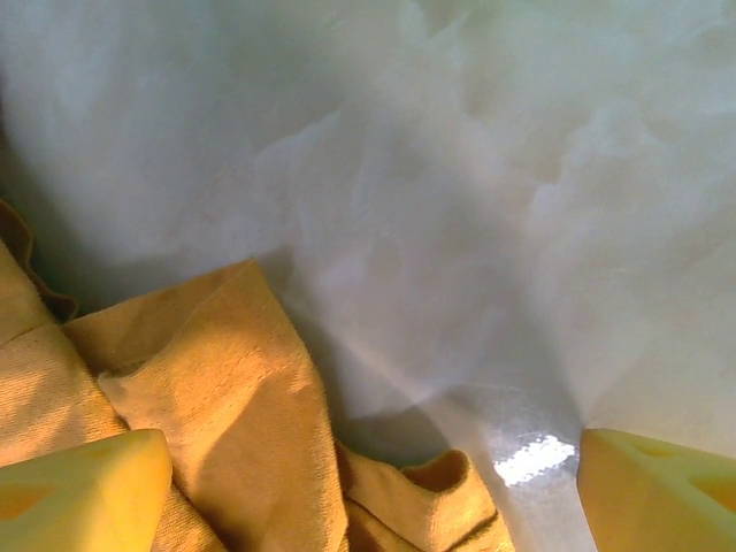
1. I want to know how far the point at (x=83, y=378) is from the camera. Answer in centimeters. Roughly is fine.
about 11cm
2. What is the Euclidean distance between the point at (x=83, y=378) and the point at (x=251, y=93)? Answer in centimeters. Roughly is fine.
about 8cm
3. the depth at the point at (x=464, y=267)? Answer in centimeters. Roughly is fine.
about 9cm
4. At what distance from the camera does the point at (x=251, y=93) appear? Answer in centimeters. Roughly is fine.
about 10cm
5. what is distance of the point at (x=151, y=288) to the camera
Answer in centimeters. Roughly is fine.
about 12cm
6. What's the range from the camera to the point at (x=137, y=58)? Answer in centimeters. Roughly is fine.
about 10cm
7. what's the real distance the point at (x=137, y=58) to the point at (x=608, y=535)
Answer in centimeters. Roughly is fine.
about 14cm
